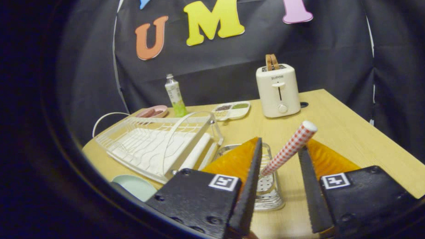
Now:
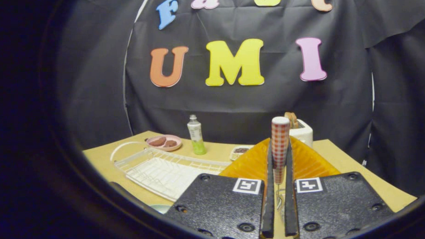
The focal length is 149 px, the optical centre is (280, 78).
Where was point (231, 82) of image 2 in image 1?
[211, 37]
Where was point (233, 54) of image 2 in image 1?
[210, 10]
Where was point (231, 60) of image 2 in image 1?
[209, 16]
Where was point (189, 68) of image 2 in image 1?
[170, 34]
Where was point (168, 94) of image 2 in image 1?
[154, 64]
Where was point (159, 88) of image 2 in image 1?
[146, 61]
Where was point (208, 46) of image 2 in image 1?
[185, 9]
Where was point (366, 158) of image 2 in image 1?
[373, 116]
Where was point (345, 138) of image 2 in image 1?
[346, 87]
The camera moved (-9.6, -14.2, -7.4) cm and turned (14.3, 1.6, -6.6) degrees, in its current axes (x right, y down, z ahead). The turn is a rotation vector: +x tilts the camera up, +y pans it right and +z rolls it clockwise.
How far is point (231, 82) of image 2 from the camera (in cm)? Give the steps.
Same point in image 1: (211, 37)
Lens distortion: too large to triangulate
Depth ≈ 85.1 cm
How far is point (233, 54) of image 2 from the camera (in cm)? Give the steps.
Same point in image 1: (210, 10)
Lens distortion: too large to triangulate
Depth ≈ 88.0 cm
